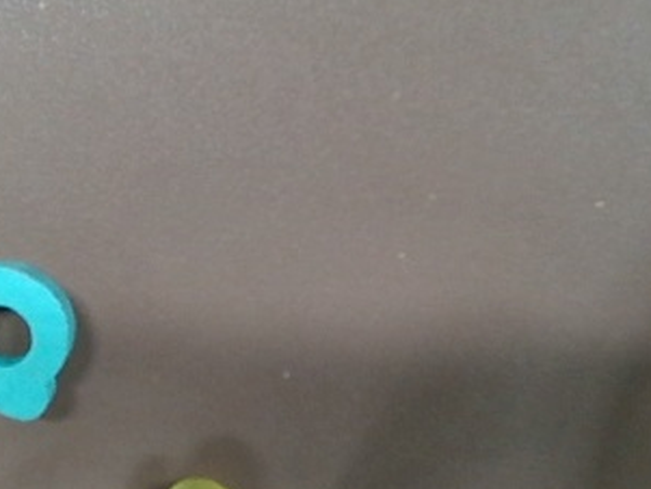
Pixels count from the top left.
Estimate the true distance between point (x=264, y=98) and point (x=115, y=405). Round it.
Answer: Around 6cm.
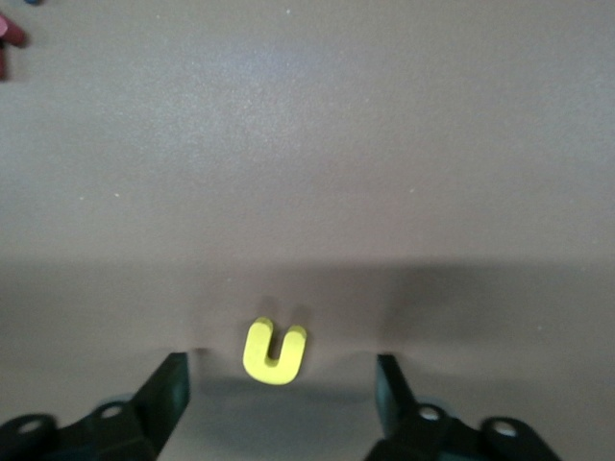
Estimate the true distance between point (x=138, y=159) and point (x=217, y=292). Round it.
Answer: Around 6cm.
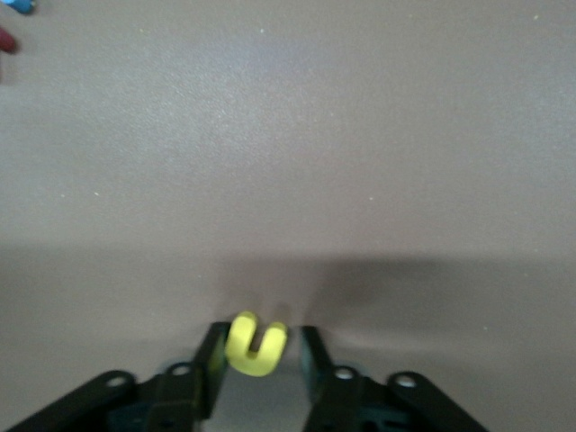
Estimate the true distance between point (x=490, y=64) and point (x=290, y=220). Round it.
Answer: Around 11cm.
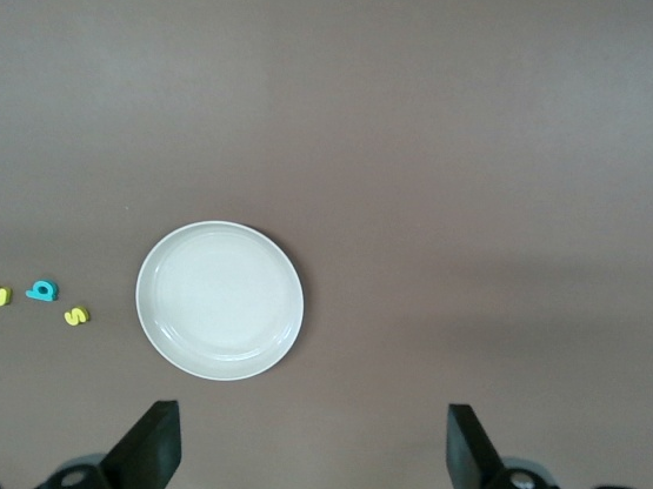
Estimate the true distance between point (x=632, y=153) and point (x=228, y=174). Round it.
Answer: Around 47cm.
